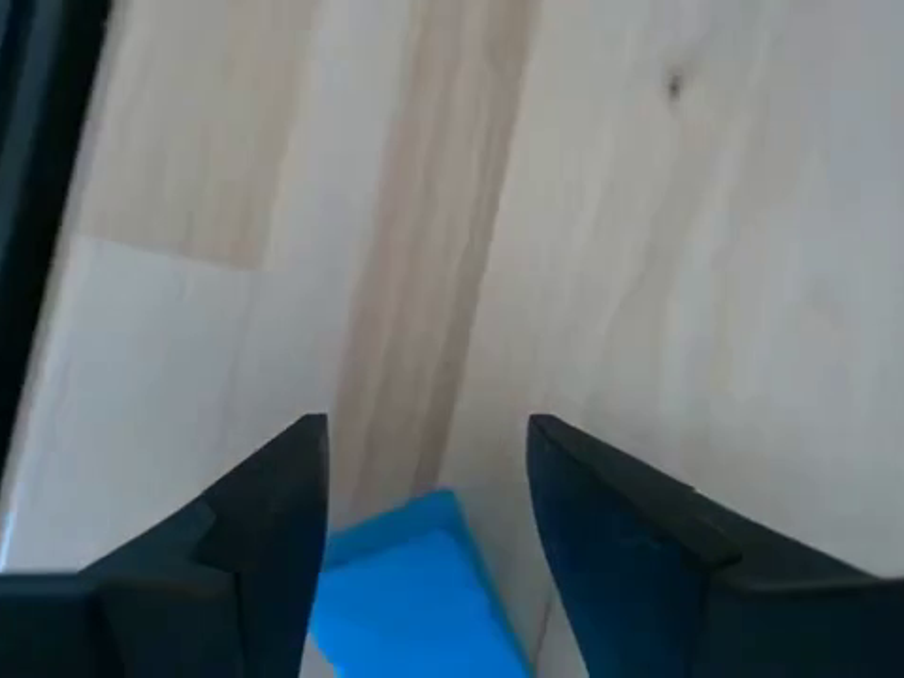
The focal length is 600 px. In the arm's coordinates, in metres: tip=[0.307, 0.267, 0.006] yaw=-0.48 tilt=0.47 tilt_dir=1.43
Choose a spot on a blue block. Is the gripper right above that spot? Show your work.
Blue block: pixel (405, 577)
Going straight down, the gripper lands at: (437, 436)
Error right in the picture ≈ -0.005 m
Error up in the picture ≈ -0.022 m
Picture right, in the arm's axes = (cos(yaw), sin(yaw)) = (cos(-0.48), sin(-0.48)) = (0.887, -0.462)
Picture up, in the arm's axes = (-sin(yaw), cos(yaw)) = (0.462, 0.887)
Move = error right · picture right + error up · picture up = -0.005 · (0.887, -0.462) + (-0.022) · (0.462, 0.887) = (-0.015, -0.017) m
Target = tip + move = (0.307, 0.267) + (-0.015, -0.017) = (0.292, 0.250) m
Distance to move = √((-0.015)² + (-0.017)²) = 0.023 m
Lined up (within 0.02 m)? 0.023 ≥ 0.02, so no
